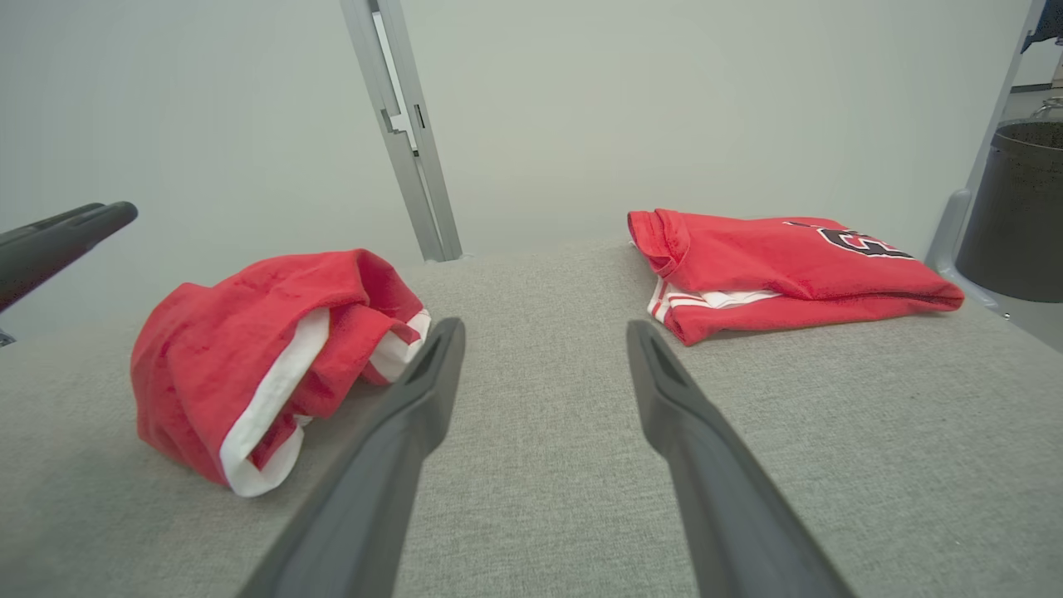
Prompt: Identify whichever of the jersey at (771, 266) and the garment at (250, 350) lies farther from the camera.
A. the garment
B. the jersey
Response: B.

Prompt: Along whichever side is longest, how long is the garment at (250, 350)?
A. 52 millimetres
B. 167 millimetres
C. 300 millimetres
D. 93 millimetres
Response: B.

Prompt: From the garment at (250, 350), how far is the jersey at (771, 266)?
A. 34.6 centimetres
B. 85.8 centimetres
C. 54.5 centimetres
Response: A.

